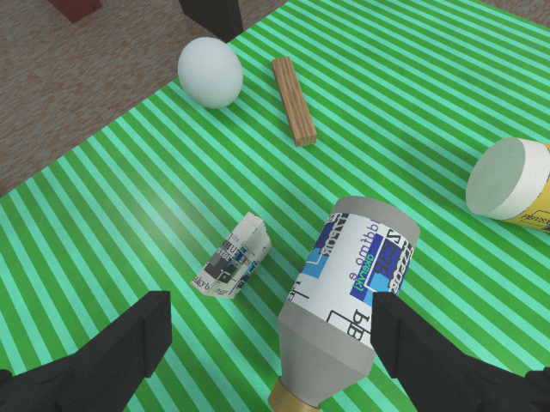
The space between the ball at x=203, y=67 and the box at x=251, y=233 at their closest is 14.7 centimetres.
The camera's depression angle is 67°.
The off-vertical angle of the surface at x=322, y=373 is 54°.
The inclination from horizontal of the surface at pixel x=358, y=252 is 9°.
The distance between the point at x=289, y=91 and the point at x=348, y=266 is 20.6 centimetres.
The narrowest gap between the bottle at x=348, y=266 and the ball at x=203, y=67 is 15.7 centimetres.
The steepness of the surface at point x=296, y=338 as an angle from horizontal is 46°.
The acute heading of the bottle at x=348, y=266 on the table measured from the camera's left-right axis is 61°.
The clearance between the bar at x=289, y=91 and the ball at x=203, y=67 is 3.9 centimetres.
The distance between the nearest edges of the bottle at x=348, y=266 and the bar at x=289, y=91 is 8.3 centimetres.
